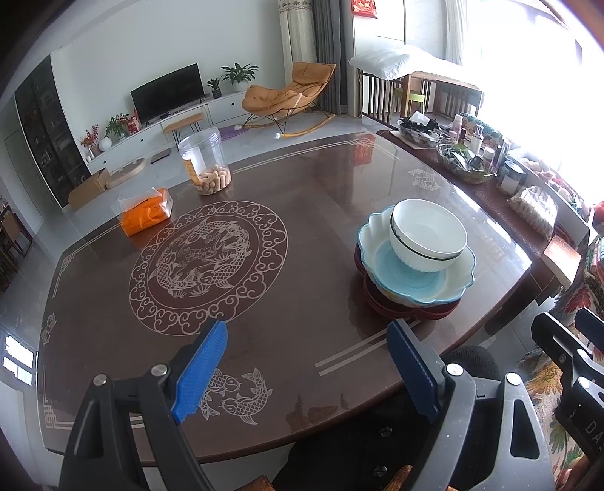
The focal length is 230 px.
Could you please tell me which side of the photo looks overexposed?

The upper right side is overexposed by bright light from the windows.

What depth does the camera see the white ribbed bowl at pixel column 428, row 234 at in inches?

Approx. 12 inches

What's the camera depth reading for the scalloped pale blue bowl at pixel column 412, row 281 in inches?

Approx. 12 inches

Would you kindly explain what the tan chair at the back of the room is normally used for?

It is normally used for sitting back and relaxing.

How much more distant from the viewpoint is the spot at column 240, row 121 than the spot at column 315, row 442 in inches?

Approx. 84 inches

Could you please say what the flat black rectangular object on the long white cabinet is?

It is a television.

Depth of the brown table at pixel column 302, row 234 from the viewer in inches?

Approx. 18 inches

